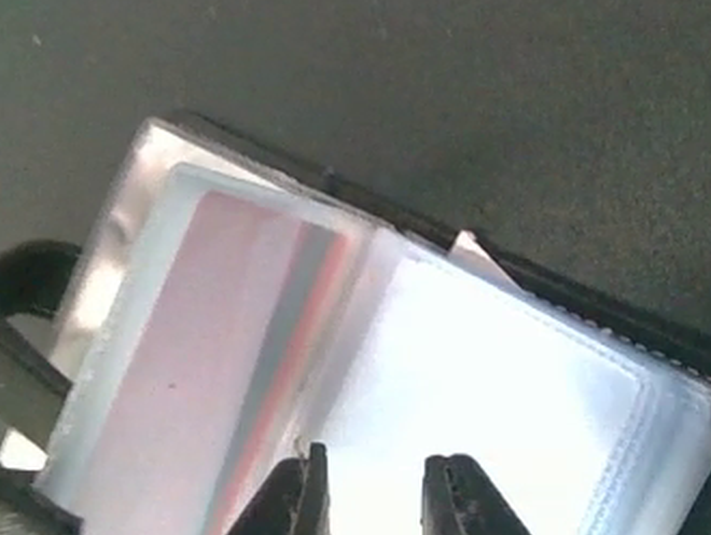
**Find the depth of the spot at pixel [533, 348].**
Around 13.8 cm.

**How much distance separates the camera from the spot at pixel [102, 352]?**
Its depth is about 11.8 cm.

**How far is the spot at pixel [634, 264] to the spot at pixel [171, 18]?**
Just about 14.0 cm.

